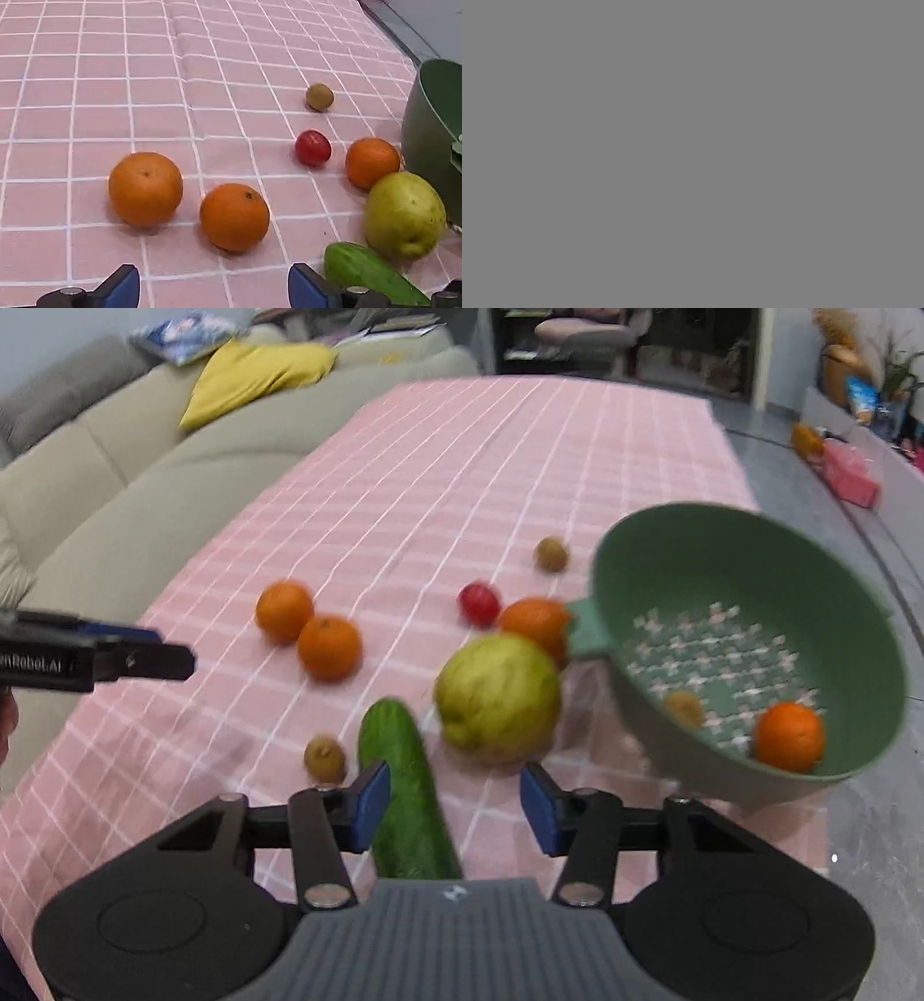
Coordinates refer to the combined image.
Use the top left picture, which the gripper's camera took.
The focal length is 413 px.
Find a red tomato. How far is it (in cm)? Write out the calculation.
Position in the image: (313, 148)
Opposite edges: (295, 140), (330, 158)
Apparent size = √((330 - 295)² + (158 - 140)²) = 39 px
Real size ≈ 3.1 cm
Depth = focal length · real size / apparent size = 413 · 3.1 / 39 = 32.8 cm
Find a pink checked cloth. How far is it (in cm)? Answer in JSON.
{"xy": [73, 39], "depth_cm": 38.5}
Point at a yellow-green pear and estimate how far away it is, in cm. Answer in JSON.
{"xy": [403, 215], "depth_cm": 25.3}
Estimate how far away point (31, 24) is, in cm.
39.1
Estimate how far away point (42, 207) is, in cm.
25.5
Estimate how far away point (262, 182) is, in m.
0.312
